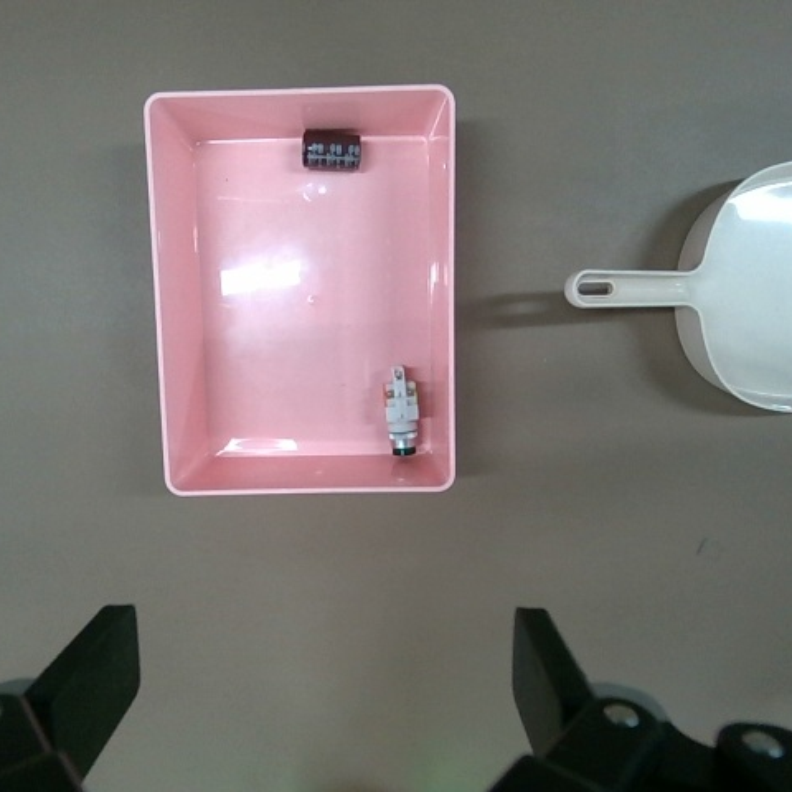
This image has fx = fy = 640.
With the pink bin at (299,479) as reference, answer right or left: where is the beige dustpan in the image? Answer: right
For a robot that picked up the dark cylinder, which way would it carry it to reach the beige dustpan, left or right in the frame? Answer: right
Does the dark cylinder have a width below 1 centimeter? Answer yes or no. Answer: no
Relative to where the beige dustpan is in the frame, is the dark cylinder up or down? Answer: up
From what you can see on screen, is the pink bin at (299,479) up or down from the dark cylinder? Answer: down
